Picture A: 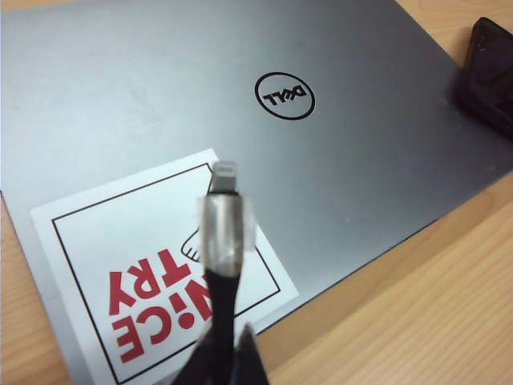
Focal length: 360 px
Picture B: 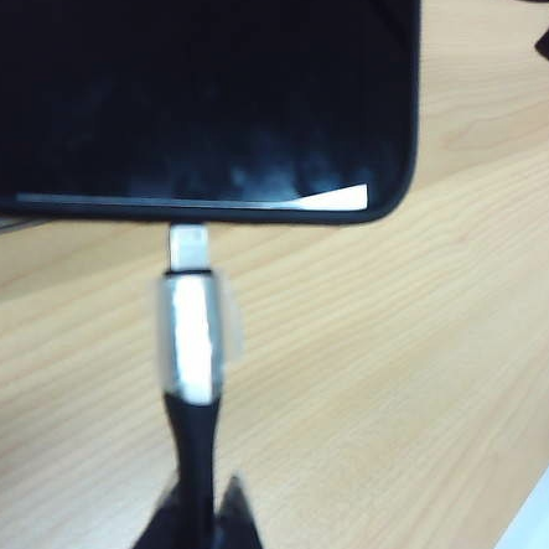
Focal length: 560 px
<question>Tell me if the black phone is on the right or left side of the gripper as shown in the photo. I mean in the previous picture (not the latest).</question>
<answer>right</answer>
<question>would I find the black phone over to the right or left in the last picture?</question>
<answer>left</answer>
